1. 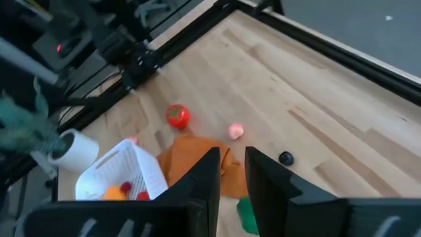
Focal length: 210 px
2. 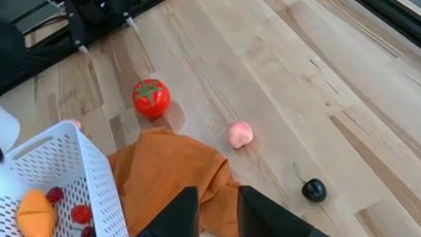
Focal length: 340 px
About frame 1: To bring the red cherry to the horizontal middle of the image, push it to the right.
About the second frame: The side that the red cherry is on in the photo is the left.
